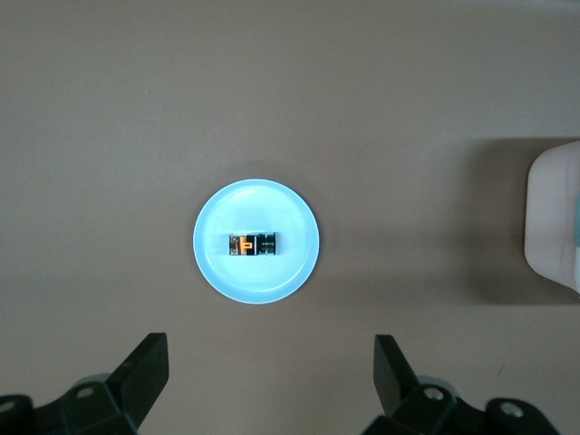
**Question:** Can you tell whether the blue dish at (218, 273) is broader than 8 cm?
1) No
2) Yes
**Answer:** 2)

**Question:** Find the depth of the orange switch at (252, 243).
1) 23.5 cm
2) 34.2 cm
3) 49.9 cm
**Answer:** 3)

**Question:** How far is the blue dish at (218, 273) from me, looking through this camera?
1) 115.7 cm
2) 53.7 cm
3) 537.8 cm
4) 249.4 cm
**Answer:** 2)

